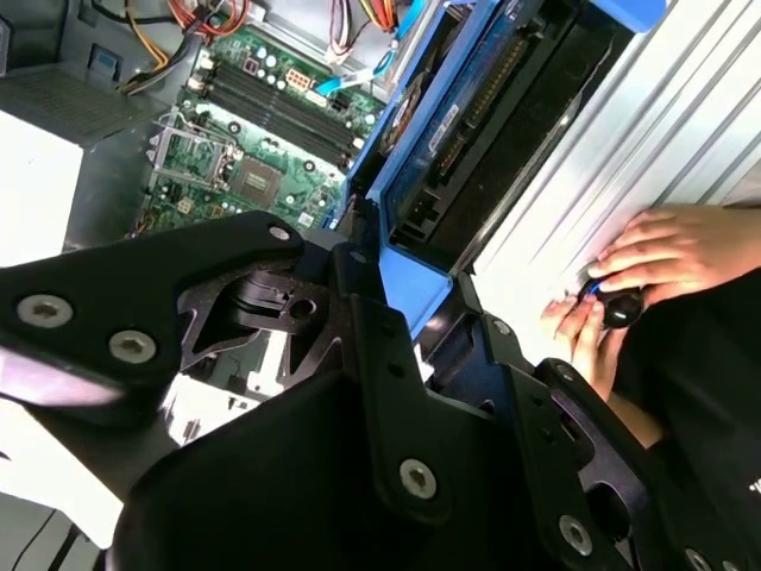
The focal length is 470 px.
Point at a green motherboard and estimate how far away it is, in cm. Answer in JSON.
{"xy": [228, 157], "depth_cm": 43.4}
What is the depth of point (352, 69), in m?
0.41
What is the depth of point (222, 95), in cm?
40.7
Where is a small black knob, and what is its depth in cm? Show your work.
Pixel: (624, 306)
Edge pixels: (605, 326), (614, 291)
Size in the image = sqrt((614 - 605)^2 + (326 - 291)^2) = 36 px
True size ≈ 3.8 cm
Distance from the camera = focal length * true size / size in the image = 470 * 3.8 / 36 = 49.6 cm
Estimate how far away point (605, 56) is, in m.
0.12
